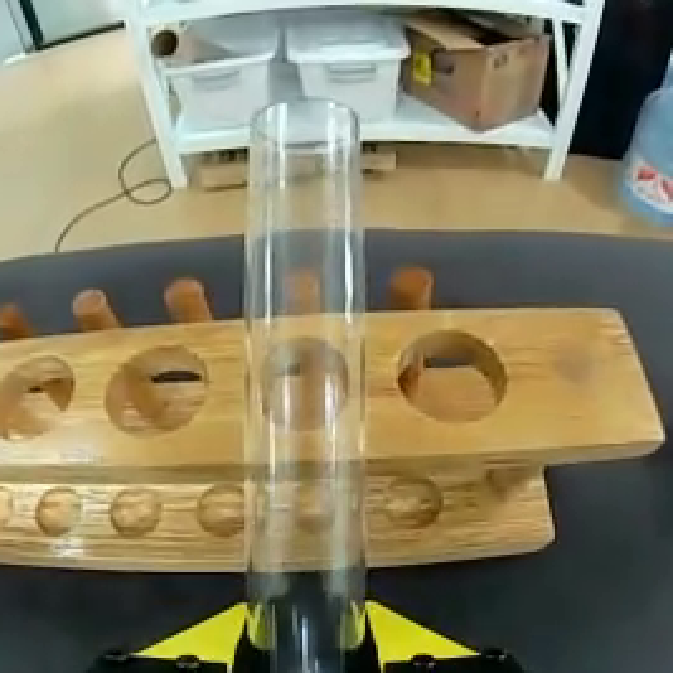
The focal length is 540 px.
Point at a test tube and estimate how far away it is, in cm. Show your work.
Pixel: (308, 356)
Opposite edges: (245, 539), (364, 539)
Size in pixels = 364 - 245 = 119 px
Real size: about 2.1 cm
Depth = focal length * real size / size in pixels = 540 * 2.1 / 119 = 9.5 cm
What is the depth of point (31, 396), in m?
0.117
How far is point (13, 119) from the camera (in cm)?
188.3
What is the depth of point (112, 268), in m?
0.244
